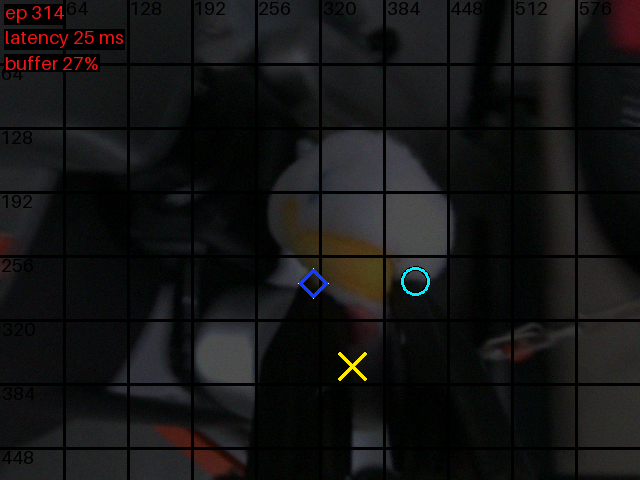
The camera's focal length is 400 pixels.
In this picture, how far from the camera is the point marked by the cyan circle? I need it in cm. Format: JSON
{"result_cm": 8.0}
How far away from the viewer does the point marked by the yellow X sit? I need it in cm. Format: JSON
{"result_cm": 7.3}
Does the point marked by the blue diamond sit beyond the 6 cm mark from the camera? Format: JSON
{"result": true}
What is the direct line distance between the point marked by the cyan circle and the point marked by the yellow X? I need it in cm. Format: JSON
{"result_cm": 2.1}
